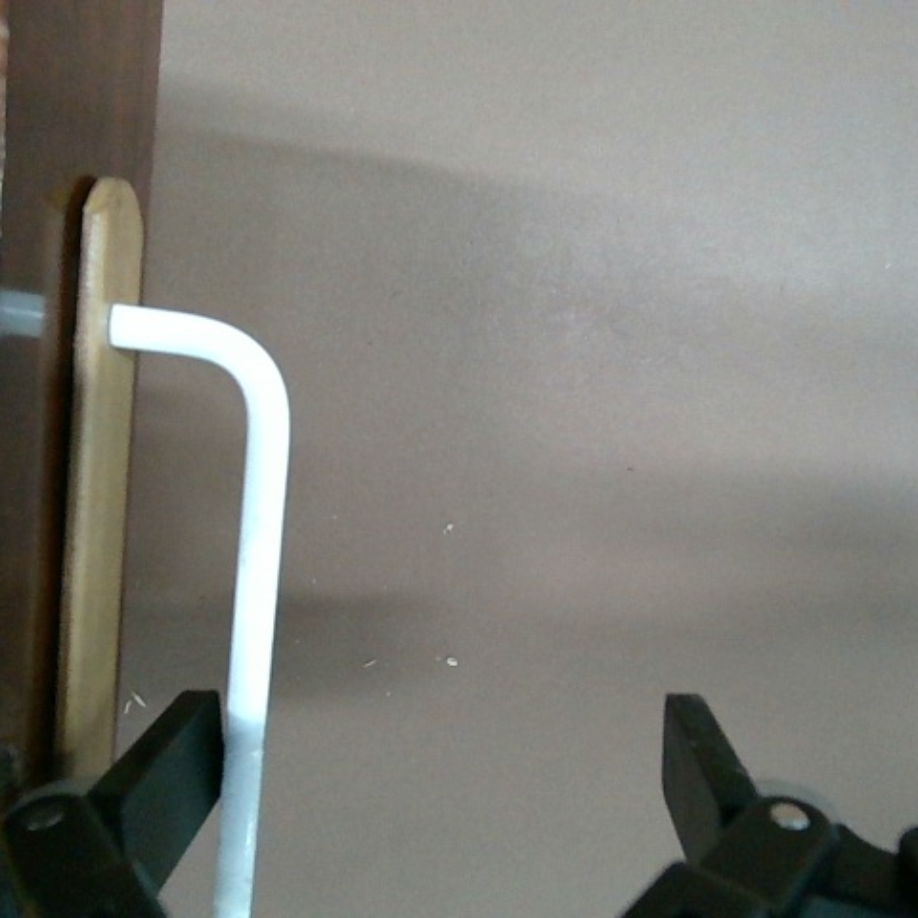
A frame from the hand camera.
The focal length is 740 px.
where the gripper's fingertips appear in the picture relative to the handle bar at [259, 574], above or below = below
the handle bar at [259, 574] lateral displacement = 3cm to the left
